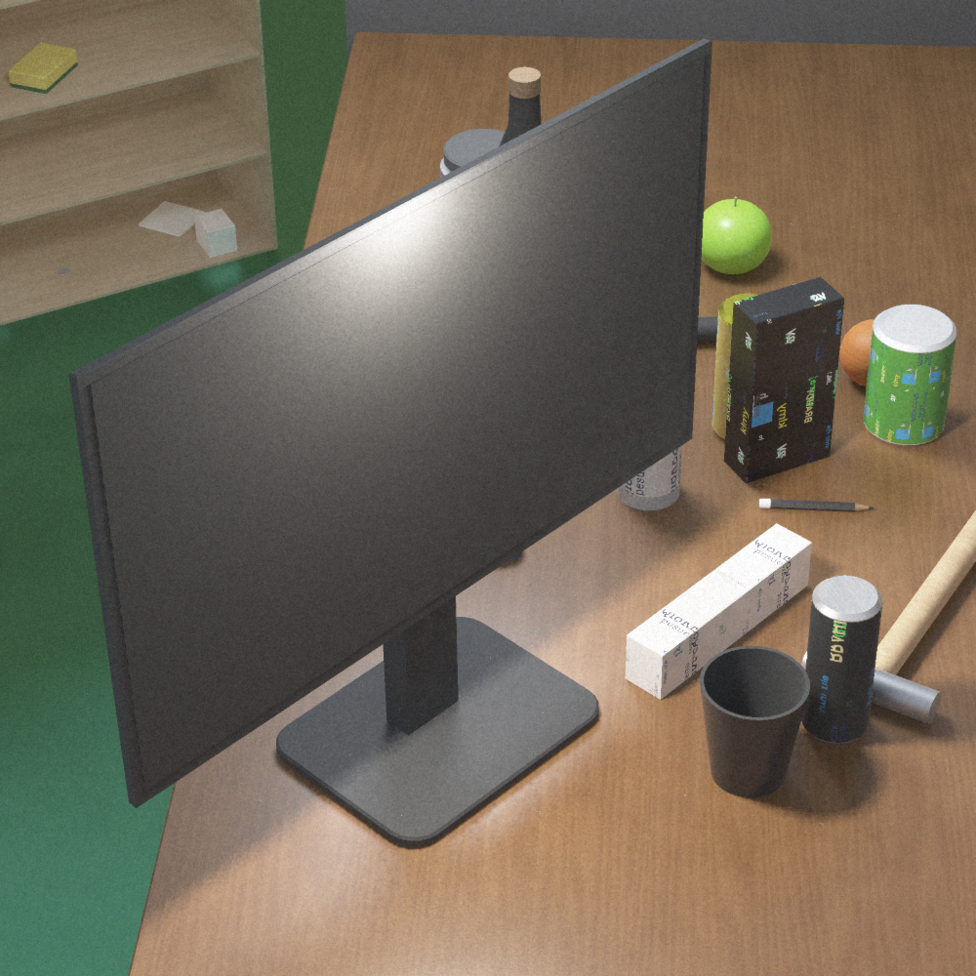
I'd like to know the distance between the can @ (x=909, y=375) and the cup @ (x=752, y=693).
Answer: 42 cm
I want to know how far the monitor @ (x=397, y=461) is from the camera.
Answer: 175 cm
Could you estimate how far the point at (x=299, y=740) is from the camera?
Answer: 193 cm
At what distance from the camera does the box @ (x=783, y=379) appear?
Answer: 214 cm
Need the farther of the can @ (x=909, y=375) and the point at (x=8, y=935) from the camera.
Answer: The point at (x=8, y=935)
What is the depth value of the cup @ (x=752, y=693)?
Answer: 190 cm
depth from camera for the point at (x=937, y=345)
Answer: 217 cm
